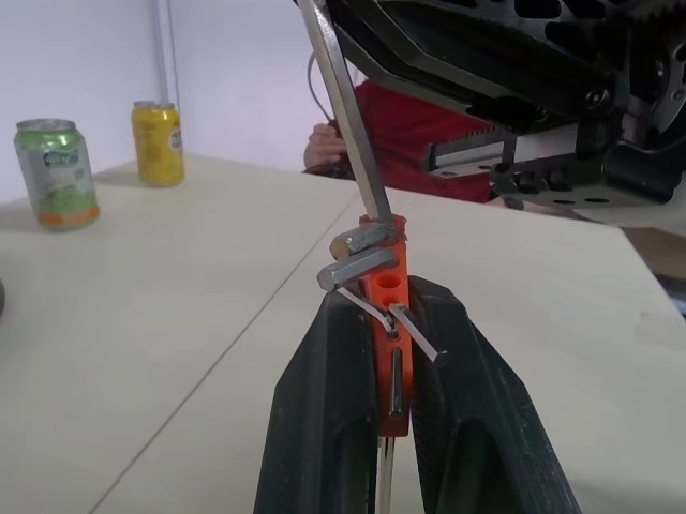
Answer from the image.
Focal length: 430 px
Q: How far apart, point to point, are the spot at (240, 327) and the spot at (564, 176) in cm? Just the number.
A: 28.3
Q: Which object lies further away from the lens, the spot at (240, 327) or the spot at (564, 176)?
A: spot at (240, 327)
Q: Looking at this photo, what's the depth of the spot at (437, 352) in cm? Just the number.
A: 6.7
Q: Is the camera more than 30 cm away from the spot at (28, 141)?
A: Yep
